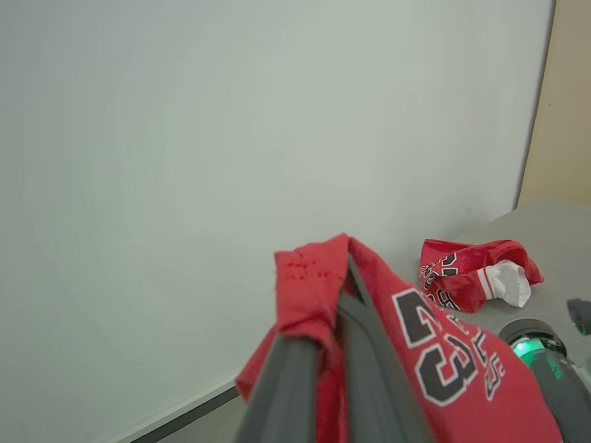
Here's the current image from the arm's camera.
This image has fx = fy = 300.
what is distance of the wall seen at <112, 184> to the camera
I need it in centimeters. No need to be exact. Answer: 54 cm
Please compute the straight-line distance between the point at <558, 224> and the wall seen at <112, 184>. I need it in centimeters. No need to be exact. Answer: 107 cm
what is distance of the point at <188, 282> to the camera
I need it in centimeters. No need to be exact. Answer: 65 cm
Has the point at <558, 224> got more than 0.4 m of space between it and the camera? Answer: yes
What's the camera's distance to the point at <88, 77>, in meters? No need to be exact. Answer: 0.49 m
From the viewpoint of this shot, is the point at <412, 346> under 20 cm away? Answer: yes
